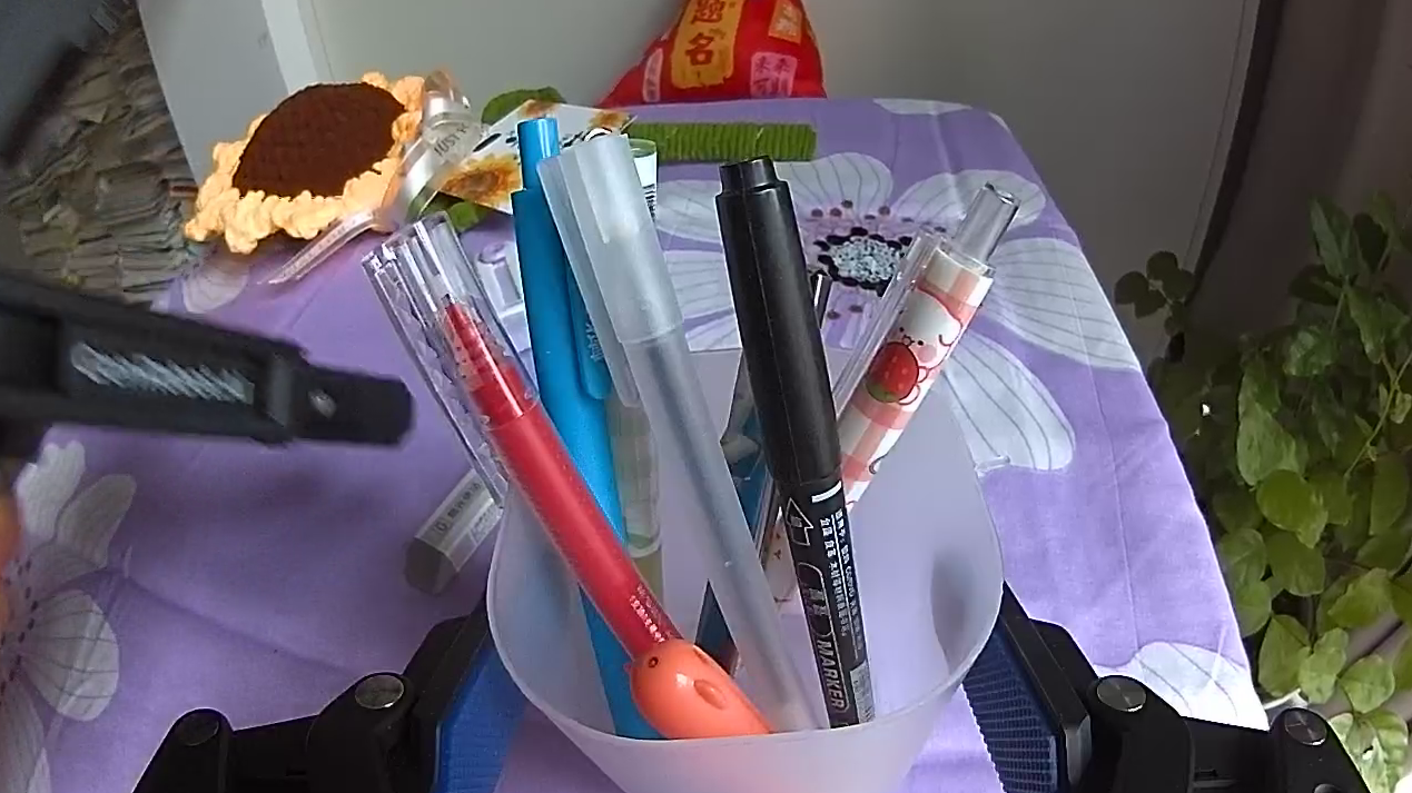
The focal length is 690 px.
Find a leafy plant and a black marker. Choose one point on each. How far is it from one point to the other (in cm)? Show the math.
Leafy plant: pixel (1296, 453), depth ~ 35.6 cm
Black marker: pixel (770, 287), depth ~ 8.8 cm
Difference in the image plane ~ 37.4 cm
Depth difference = 35.6 - 8.8 = 26.8 cm
Total distance = sqrt(difference in the image plane**2 + depth difference**2) = sqrt(37.4**2 + 26.8**2) = 46.0 cm
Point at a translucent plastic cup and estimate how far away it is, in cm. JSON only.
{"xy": [925, 543], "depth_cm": 12.3}
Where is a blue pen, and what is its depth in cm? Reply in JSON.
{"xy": [579, 417], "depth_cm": 9.9}
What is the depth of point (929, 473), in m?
0.127
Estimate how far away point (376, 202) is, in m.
0.345
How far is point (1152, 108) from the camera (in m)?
0.613
